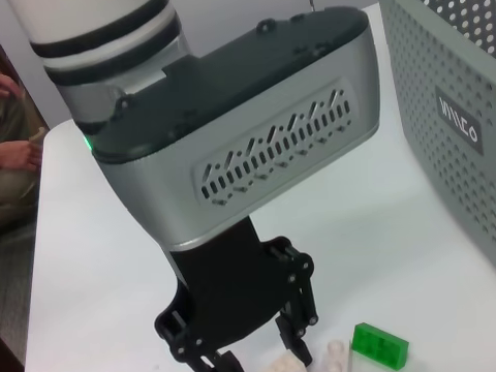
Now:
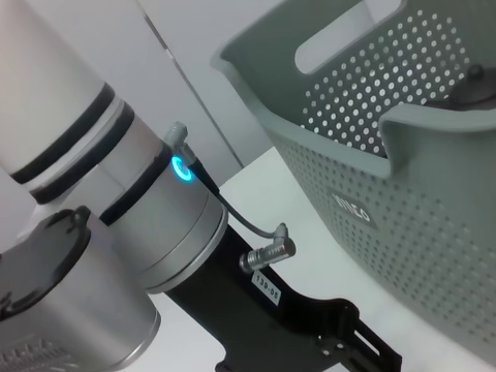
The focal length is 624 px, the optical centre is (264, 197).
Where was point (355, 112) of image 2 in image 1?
[475, 6]
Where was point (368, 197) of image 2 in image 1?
[491, 120]
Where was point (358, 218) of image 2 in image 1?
[461, 134]
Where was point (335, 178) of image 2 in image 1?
[456, 85]
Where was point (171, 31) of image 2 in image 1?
out of view
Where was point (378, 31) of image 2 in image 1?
out of view
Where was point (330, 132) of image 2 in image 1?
[441, 21]
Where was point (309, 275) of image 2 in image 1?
[368, 165]
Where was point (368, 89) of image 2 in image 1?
out of view
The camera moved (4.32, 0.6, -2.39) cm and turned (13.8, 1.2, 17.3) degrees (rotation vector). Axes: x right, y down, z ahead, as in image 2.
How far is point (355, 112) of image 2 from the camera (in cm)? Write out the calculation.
Match in image 1: (475, 6)
Lens distortion: small
Without the rotation = (475, 6) rotated by (-13.8, -1.2, -17.3) degrees = (410, 112)
Shift in x = 410 - 355 = 55 px
Pixels from centre = 410 - 264 = 146 px
Depth = (focal length * move right - pixels from centre * move ahead) / shift = (624 * 4.32 - 146 * (-2.39)) / 55 = (2695.68 - (-348.94)) / 55 = 3044.62 / 55 = 55.4 cm
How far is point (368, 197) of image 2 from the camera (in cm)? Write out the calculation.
Match in image 1: (491, 120)
Lens distortion: small
Without the rotation = (491, 120) rotated by (-13.8, -1.2, -17.3) degrees = (463, 208)
Shift in x = 463 - 368 = 95 px
Pixels from centre = 463 - 264 = 199 px
Depth = (focal length * move right - pixels from centre * move ahead) / shift = (624 * 4.32 - 199 * (-2.39)) / 95 = (2695.68 - (-475.61)) / 95 = 3171.29 / 95 = 33.4 cm
